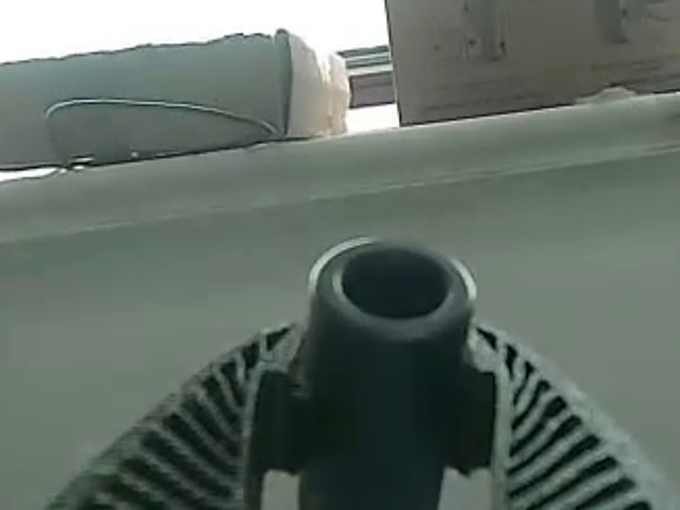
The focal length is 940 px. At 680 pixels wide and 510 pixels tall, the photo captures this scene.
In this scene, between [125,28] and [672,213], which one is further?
[125,28]

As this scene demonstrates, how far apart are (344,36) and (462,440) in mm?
688

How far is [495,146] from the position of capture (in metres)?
0.454

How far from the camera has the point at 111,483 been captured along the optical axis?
9.3 centimetres

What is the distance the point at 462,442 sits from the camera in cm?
11.5

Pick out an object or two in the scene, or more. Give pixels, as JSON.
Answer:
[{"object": "black sleeve", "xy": [385, 309]}]

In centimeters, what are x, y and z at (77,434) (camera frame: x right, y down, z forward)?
(-12.7, 8.6, 48.8)

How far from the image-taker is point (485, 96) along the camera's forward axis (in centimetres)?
50.9

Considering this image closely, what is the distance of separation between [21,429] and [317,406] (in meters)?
0.409

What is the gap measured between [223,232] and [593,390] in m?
0.205

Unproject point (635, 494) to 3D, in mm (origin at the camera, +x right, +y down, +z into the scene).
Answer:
(28, 23, 90)

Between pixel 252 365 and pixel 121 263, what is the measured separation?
1.253 feet

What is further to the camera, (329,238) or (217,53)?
(329,238)

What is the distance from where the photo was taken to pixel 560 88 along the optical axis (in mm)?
505

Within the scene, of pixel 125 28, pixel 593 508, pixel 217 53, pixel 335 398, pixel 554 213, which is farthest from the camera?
pixel 125 28

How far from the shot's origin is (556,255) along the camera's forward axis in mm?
475

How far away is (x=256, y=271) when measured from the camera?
0.480m

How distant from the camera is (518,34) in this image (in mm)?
504
